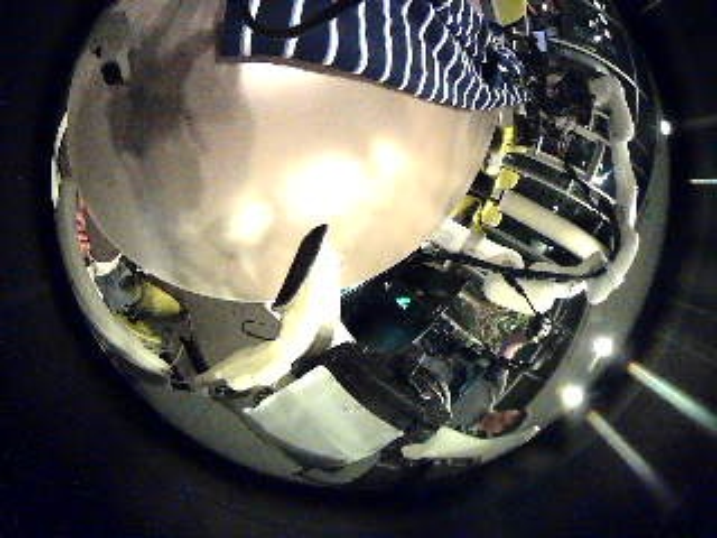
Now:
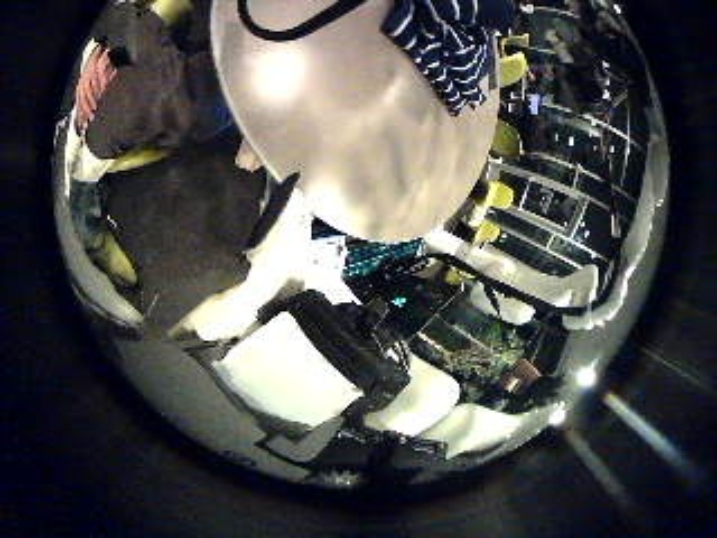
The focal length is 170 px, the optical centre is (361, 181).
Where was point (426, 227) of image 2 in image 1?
[422, 240]
